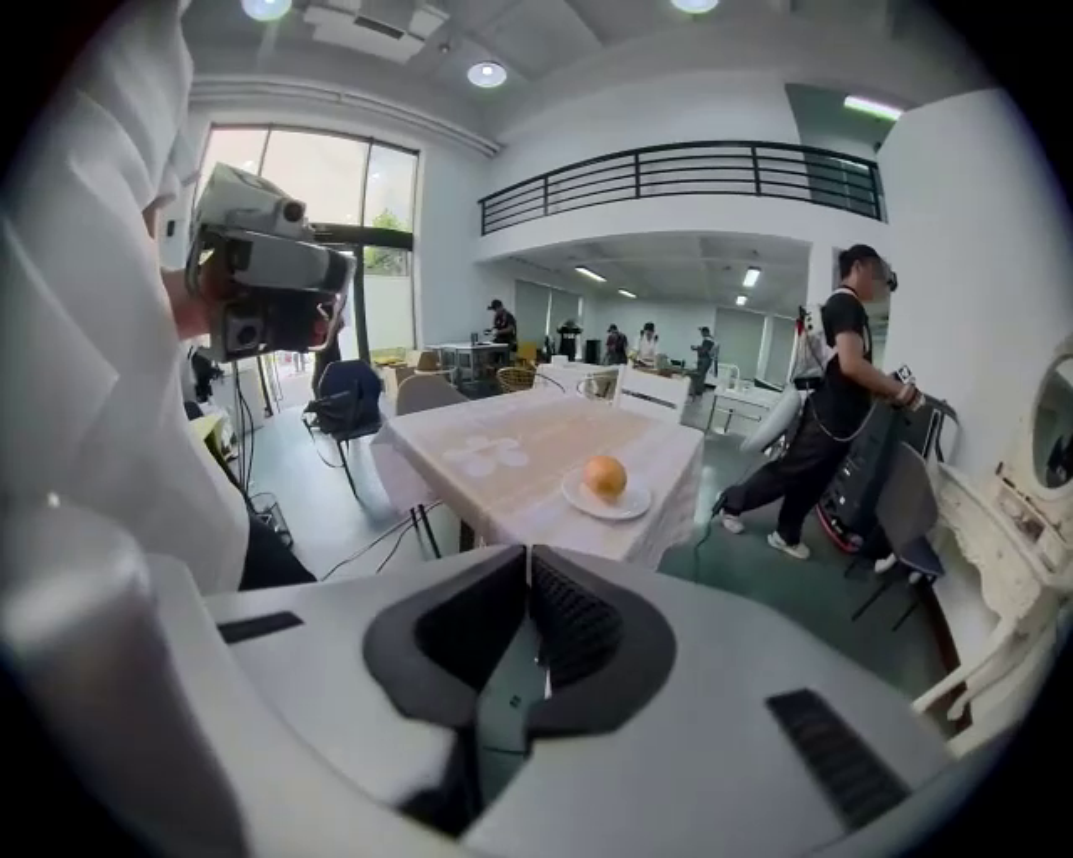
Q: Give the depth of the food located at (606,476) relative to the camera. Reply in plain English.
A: Measured from the camera, the food located at (606,476) is 37.9 cm away.
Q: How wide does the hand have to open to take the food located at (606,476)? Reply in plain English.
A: The width of the food located at (606,476) is 7.5 cm.
